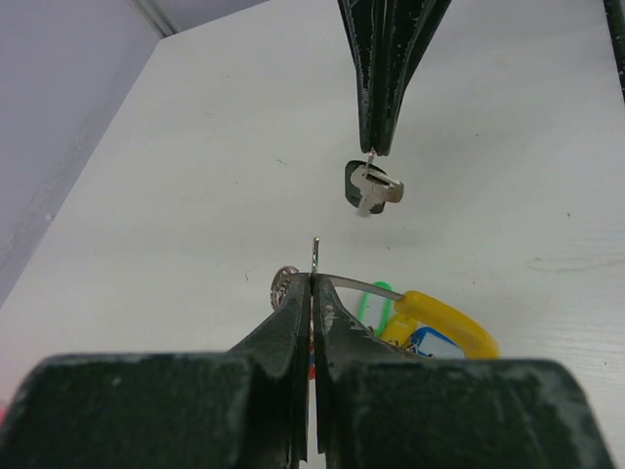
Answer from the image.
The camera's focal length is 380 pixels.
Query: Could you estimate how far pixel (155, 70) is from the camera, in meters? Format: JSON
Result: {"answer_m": 0.683}
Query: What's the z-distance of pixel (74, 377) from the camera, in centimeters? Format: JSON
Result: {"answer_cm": 3.3}
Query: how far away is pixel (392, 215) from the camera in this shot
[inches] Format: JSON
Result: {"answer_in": 12.9}
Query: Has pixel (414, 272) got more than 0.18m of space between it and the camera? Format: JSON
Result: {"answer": true}
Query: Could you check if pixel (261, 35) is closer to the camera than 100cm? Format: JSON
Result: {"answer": true}
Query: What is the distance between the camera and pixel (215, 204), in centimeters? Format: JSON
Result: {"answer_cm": 43.0}
